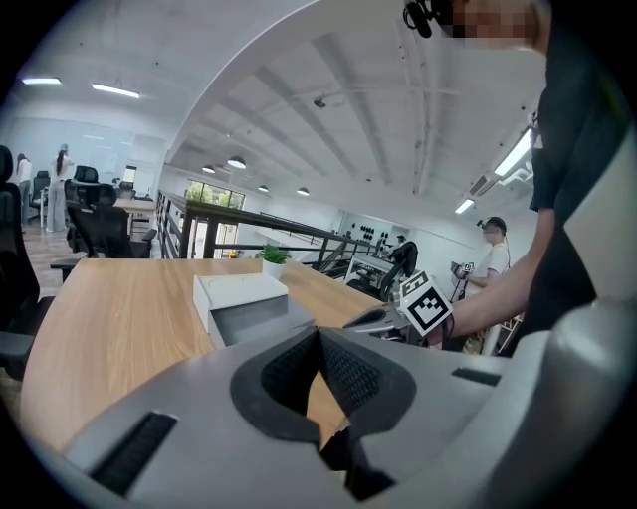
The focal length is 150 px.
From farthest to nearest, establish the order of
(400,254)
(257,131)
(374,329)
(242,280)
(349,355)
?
1. (257,131)
2. (400,254)
3. (242,280)
4. (374,329)
5. (349,355)

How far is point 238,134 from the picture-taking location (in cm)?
360.1

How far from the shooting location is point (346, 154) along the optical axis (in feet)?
13.625

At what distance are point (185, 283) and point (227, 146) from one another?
20.575 feet

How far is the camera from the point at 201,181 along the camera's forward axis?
4935mm

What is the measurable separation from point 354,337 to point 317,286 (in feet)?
2.282

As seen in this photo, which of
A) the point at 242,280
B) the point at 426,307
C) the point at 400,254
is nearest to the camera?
the point at 426,307

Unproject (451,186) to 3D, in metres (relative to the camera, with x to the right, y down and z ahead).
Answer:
(4.044, -2.087, 3.483)

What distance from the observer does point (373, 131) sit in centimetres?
283.0

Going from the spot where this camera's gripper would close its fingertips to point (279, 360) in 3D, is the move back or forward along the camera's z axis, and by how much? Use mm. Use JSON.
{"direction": "back", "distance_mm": 44}

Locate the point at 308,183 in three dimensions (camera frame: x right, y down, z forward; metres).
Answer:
(-0.469, -3.054, 6.079)

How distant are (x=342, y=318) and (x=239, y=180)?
24.382 feet

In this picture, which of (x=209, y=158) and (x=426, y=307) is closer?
(x=426, y=307)

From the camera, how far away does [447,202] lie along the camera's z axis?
4.322 meters

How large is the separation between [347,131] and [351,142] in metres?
0.431

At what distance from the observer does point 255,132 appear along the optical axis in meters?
3.519

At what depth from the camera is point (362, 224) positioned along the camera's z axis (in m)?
5.938

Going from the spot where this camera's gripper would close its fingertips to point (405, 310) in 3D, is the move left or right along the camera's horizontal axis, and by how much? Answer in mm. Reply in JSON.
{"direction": "right", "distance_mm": 123}

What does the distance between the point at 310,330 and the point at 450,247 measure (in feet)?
22.136

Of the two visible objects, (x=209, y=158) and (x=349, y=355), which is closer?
(x=349, y=355)

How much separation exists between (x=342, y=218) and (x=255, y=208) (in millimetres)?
3866

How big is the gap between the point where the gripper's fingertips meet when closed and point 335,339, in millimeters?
24

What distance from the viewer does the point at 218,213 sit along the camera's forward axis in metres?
0.752

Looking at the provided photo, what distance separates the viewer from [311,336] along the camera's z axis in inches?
3.71

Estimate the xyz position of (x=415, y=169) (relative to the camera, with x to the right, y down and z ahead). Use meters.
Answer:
(2.632, -2.326, 3.371)

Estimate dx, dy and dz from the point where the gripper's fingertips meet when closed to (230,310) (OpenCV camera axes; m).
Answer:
(-0.220, 0.082, 0.207)

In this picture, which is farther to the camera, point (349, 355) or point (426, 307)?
point (426, 307)
